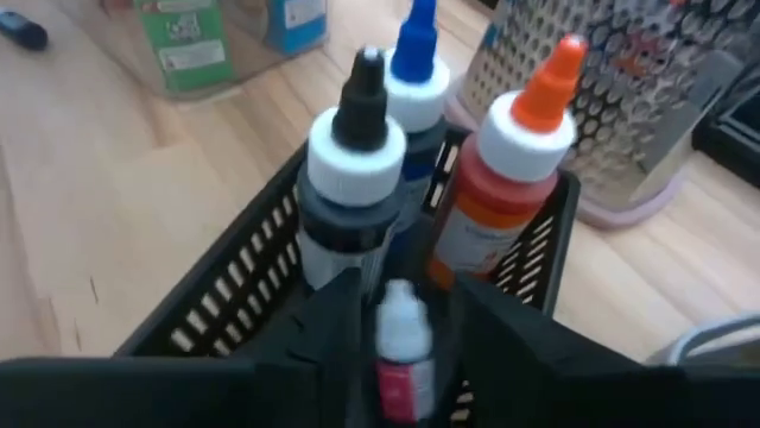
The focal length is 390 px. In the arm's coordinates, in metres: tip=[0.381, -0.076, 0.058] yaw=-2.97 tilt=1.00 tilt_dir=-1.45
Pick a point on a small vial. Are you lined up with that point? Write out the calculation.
Small vial: at (403, 350)
Spot straight below the gripper: (397, 330)
Error right in the picture ≈ 0.002 m
Error up in the picture ≈ -0.006 m
Picture right, in the arm's axes = (cos(yaw), sin(yaw)) = (cos(-2.97), sin(-2.97)) = (-0.985, -0.171)
Picture up, in the arm's axes = (-sin(yaw), cos(yaw)) = (0.171, -0.985)
Move = error right × picture right + error up × picture up = 0.002 × (-0.985, -0.171) + (-0.006) × (0.171, -0.985) = (-0.003, 0.006) m
Goal = tip + move = (0.381, -0.076) + (-0.003, 0.006) = (0.378, -0.070) m
Length of the move = √((-0.003)² + 0.006²) = 0.007 m
Lined up (within 0.02 m)? 0.007 < 0.02, so yes
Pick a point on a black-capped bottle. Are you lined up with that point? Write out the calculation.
Black-capped bottle: at (350, 178)
Spot straight below the gripper: (397, 330)
Error right in the picture ≈ -0.019 m
Error up in the picture ≈ 0.018 m
Picture right, in the arm's axes = (cos(yaw), sin(yaw)) = (cos(-2.97), sin(-2.97)) = (-0.985, -0.171)
Picture up, in the arm's axes = (-sin(yaw), cos(yaw)) = (0.171, -0.985)
Move = error right × picture right + error up × picture up = -0.019 × (-0.985, -0.171) + 0.018 × (0.171, -0.985) = (0.022, -0.014) m
Goal = tip + move = (0.381, -0.076) + (0.022, -0.014) = (0.403, -0.090) m
Length of the move = √(0.022² + (-0.014)²) = 0.026 m
Lined up (within 0.02 m)? 0.026 ≥ 0.02, so no
